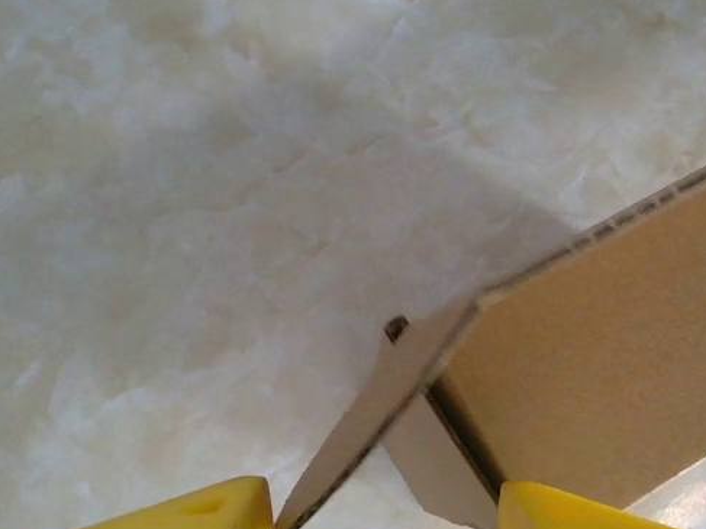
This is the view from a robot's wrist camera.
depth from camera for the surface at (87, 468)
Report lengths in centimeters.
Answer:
24.1 cm
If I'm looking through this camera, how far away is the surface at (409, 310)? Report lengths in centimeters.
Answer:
26.7 cm
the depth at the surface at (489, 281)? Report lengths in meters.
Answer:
0.273 m
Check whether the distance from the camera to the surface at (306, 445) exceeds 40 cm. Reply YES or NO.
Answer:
NO
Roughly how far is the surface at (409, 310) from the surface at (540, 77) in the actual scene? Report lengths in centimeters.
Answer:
14.8 cm
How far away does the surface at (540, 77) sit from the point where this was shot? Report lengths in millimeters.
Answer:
307 mm
